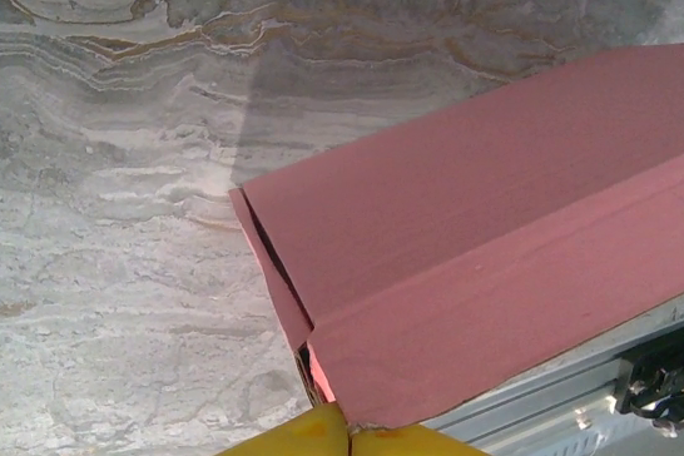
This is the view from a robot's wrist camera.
Input: Please report the up or down distance, in the wrist camera image, between the gripper's pointing line and the box at pixel (497, 262).
[1] 2.0 cm down
[2] 2.0 cm up
Output: [2]
Input: Compared with the jaws, is the box at pixel (497, 262) on the left or the right?
[1] left
[2] right
Output: [2]
Input: Along the gripper's forward direction, how far do the fingertips have left to the box at pixel (497, 262)?
[1] 4.7 cm
[2] 3.2 cm
Output: [2]
